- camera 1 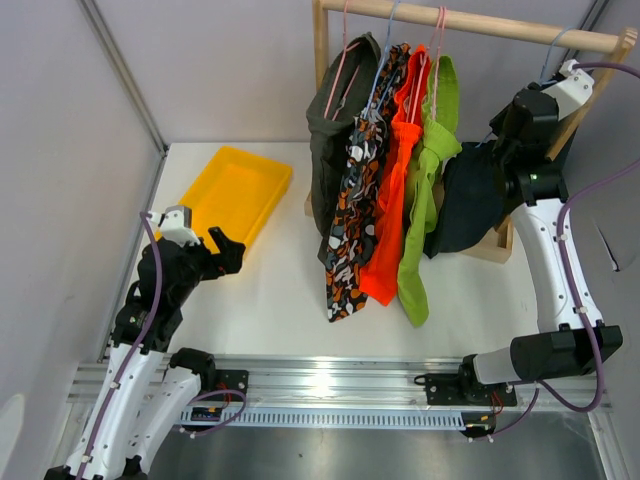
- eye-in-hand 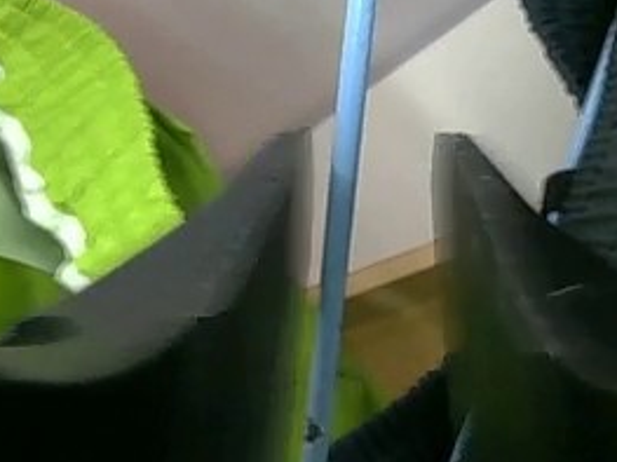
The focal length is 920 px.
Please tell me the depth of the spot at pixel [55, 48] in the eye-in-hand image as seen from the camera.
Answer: 0.324 meters
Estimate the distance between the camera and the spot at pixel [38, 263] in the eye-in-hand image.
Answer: 0.327 meters
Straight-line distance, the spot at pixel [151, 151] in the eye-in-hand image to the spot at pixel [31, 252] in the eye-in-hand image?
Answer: 0.055 meters
